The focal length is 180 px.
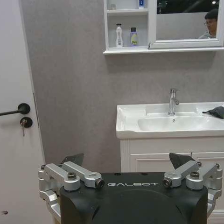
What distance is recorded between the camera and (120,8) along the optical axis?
1.201 meters

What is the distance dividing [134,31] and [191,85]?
0.562 m

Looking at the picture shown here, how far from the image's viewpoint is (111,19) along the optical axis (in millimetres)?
1240

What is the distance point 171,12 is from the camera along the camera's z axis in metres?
1.138

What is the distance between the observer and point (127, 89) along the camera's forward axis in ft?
4.430

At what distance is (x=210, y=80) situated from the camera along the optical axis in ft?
4.306

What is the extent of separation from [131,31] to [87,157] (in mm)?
1009

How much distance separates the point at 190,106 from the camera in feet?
4.376

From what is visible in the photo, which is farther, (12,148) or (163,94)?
(163,94)

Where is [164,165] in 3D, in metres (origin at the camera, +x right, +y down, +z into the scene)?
(0.291, 0.294, 0.993)

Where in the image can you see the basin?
(131,128)

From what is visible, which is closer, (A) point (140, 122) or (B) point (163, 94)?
(A) point (140, 122)

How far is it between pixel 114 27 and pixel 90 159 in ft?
3.346

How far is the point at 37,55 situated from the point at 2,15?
0.582m

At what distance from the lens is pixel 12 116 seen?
838 millimetres

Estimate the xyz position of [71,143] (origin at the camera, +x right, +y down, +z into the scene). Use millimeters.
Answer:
(-323, 257, 1480)

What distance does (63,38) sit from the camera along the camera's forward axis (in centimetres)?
128.6

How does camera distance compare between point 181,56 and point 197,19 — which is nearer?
point 197,19
